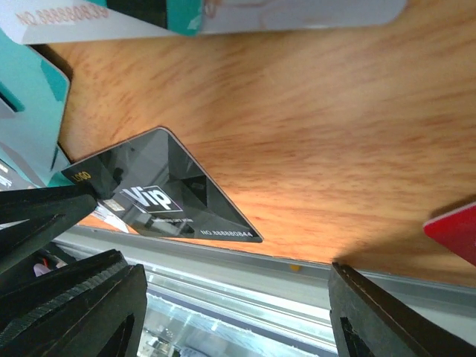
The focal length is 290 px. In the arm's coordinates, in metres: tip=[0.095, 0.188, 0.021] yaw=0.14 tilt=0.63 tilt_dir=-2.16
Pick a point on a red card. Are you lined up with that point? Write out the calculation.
Red card: at (454, 228)
Where the gripper would land if lowered straight down: (257, 240)
Gap right in the image ≈ 0.041 m
Gap up in the image ≈ 0.044 m
Image right, in the arm's axes = (cos(yaw), sin(yaw)) = (cos(0.14), sin(0.14)) = (0.990, 0.140)
Image up, in the arm's axes = (-sin(yaw), cos(yaw)) = (-0.140, 0.990)
Move = gap right · image right + gap up · image up = 0.041 · (0.990, 0.140) + 0.044 · (-0.140, 0.990) = (0.034, 0.049) m
Goal = tip + move = (0.095, 0.188) + (0.034, 0.049) = (0.129, 0.237) m
Distance to move = √(0.034² + 0.049²) = 0.060 m
Lined up (within 0.02 m)? 0.060 ≥ 0.02, so no
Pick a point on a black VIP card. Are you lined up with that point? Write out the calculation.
Black VIP card: at (146, 178)
Where the gripper would land if lowered straight down: (257, 240)
Gap right in the image ≈ -0.044 m
Gap up in the image ≈ 0.013 m
Image right, in the arm's axes = (cos(yaw), sin(yaw)) = (cos(0.14), sin(0.14)) = (0.990, 0.140)
Image up, in the arm's axes = (-sin(yaw), cos(yaw)) = (-0.140, 0.990)
Move = gap right · image right + gap up · image up = -0.044 · (0.990, 0.140) + 0.013 · (-0.140, 0.990) = (-0.045, 0.007) m
Goal = tip + move = (0.095, 0.188) + (-0.045, 0.007) = (0.050, 0.195) m
Distance to move = √((-0.045)² + 0.007²) = 0.046 m
Lined up (within 0.02 m)? 0.046 ≥ 0.02, so no
